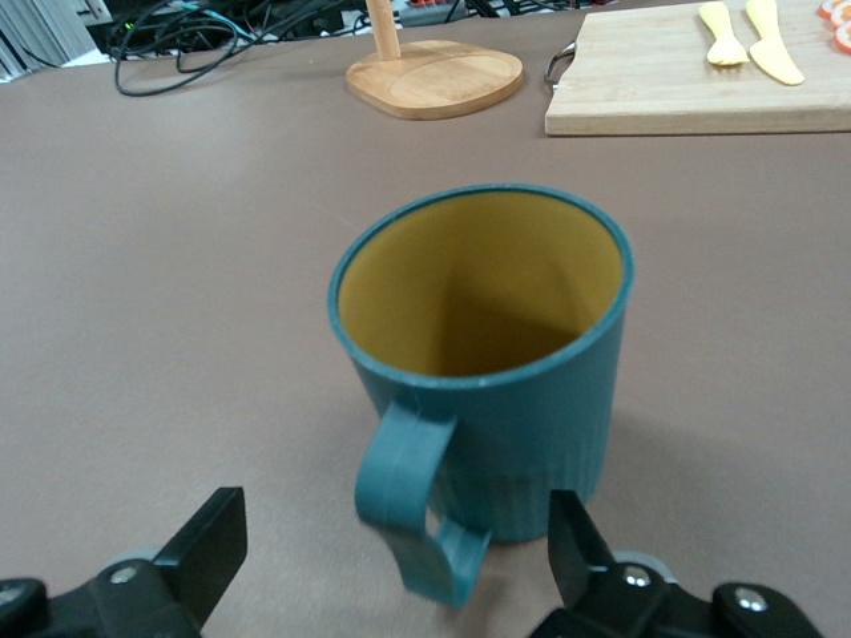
Could you check if the cutting board near (640, 79) is to the left or right of the cup in this image?

Right

The cup is fixed. To meet it, should the cutting board near (640, 79) go farther from the camera or closer to the camera? Reply with one of those two words.

Closer

quick one: in the image, would the cup go down or up to get to the cutting board near (640, 79)?

Up

